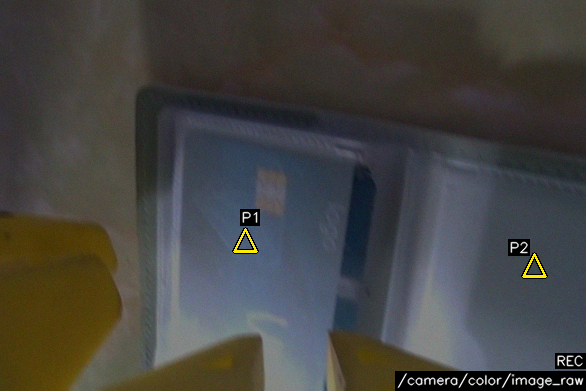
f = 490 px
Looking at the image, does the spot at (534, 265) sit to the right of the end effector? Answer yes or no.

Yes

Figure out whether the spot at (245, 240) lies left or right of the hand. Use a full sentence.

From the hand's current position, the spot at (245, 240) is to the left.

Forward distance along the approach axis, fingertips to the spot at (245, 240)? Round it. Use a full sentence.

Ignoring sideways offset, the spot at (245, 240) is ahead of the fingertips along the tool axis by 4 centimeters.

